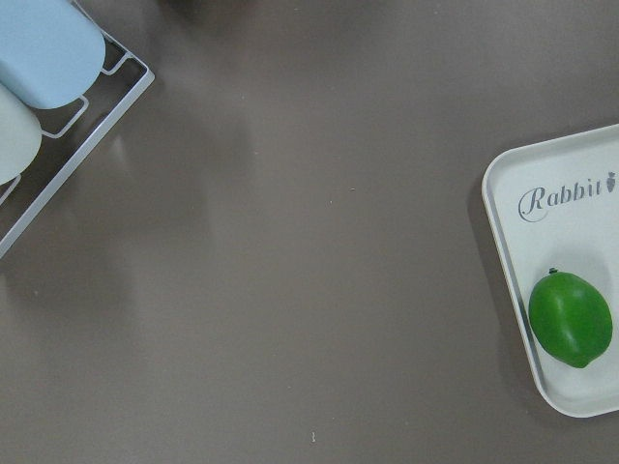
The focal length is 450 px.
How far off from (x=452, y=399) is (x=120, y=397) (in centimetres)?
27.3

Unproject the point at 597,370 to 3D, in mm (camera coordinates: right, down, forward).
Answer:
(233, 111, 364)

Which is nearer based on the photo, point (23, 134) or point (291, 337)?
point (23, 134)

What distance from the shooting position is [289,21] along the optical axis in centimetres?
40.6

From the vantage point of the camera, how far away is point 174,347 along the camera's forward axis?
0.38 metres

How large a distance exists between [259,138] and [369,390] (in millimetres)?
233

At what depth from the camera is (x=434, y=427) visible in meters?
0.36

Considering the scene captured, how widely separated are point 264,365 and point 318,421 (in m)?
0.06

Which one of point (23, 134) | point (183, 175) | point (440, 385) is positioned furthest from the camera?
point (183, 175)

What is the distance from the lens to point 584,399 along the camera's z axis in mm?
361

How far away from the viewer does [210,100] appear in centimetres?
40.0

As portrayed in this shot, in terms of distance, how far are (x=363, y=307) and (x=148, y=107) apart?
0.26m

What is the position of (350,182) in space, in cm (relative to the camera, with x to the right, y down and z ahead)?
(3.5, -4.5, 38.8)

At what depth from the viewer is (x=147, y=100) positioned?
15.82 inches

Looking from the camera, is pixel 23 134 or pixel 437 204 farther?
pixel 437 204

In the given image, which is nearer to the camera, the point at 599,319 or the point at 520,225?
the point at 599,319

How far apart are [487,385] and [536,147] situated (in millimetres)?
202

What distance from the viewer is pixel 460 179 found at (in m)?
0.39

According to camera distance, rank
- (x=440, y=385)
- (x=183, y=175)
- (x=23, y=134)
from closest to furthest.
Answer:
(x=23, y=134)
(x=440, y=385)
(x=183, y=175)

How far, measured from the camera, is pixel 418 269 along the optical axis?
1.240ft

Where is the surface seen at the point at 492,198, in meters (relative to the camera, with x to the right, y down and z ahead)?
(0.154, -0.030, 0.379)

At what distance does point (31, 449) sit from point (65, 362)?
7.5cm

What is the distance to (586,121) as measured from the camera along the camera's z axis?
388 mm
